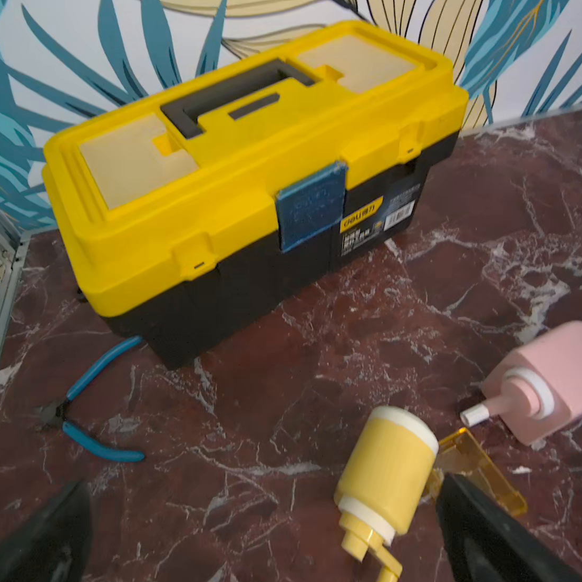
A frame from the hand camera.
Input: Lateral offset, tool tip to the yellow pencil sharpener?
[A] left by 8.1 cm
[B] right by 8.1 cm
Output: B
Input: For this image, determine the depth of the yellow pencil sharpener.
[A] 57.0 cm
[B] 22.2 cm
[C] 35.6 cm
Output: B
